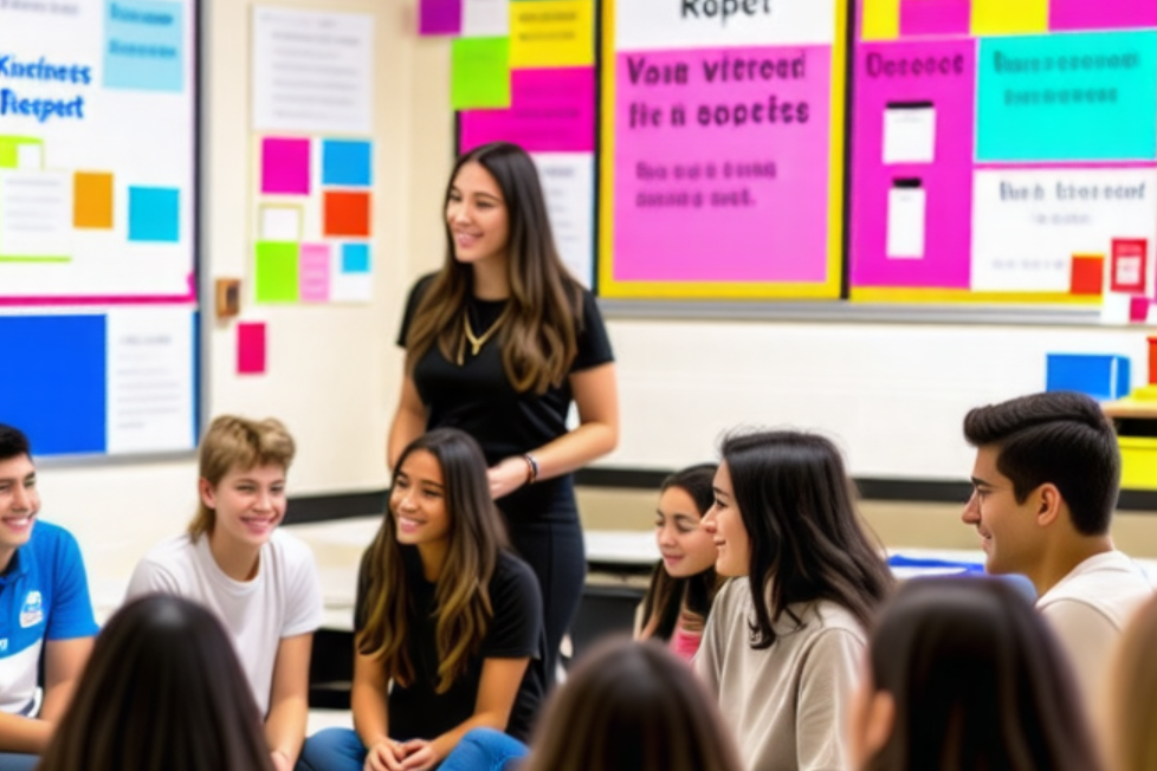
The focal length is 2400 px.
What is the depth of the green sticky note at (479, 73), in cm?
638.7
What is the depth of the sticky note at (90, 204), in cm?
572.3
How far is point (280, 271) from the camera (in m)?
6.172
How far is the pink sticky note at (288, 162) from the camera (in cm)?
615.6
